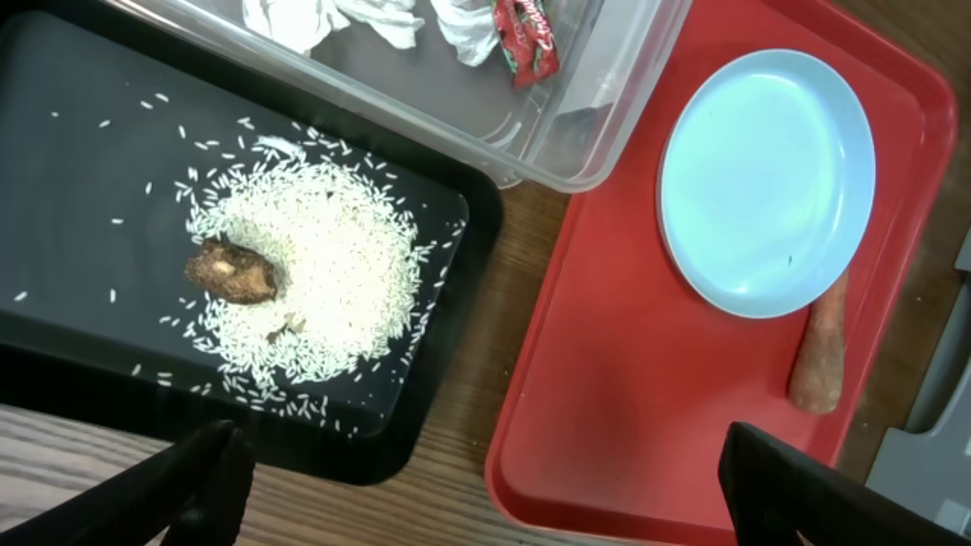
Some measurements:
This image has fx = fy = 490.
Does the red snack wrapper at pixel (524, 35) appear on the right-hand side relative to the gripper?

Yes

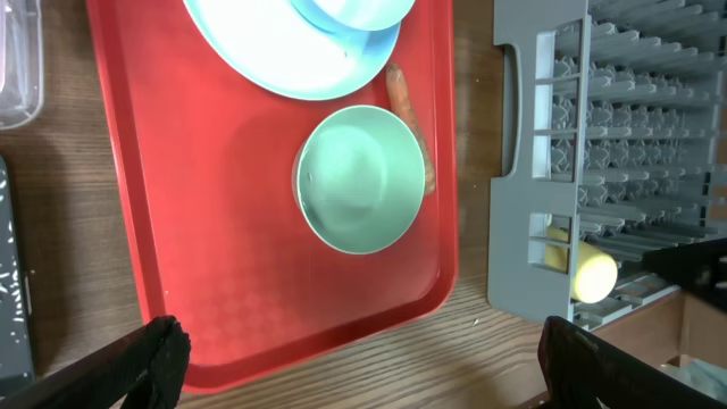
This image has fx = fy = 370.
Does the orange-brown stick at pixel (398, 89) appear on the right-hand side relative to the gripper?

Yes

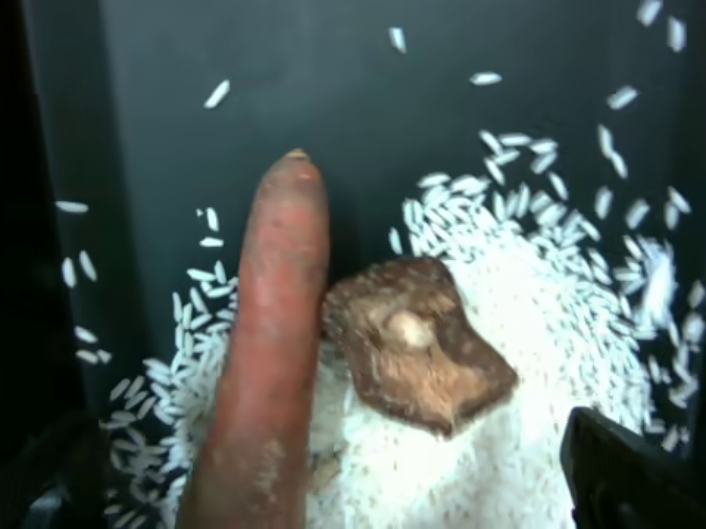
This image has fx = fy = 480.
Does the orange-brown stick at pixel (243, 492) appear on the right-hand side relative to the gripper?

No

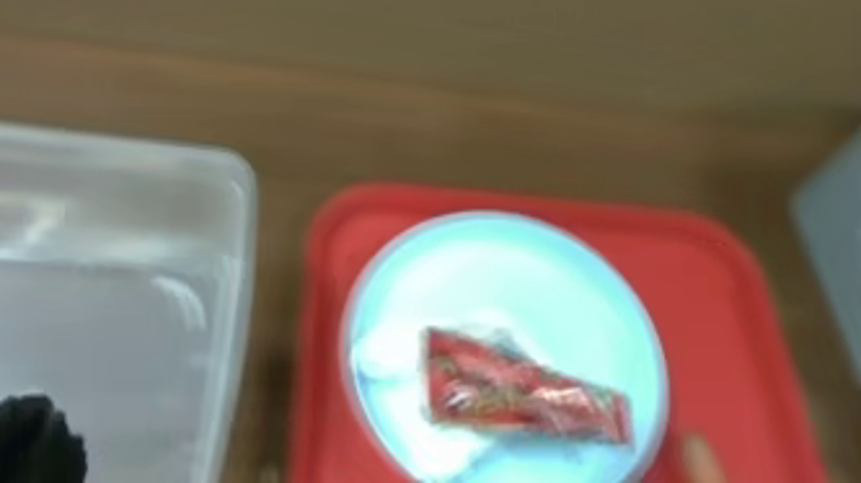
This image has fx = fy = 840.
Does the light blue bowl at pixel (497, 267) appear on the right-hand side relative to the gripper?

Yes

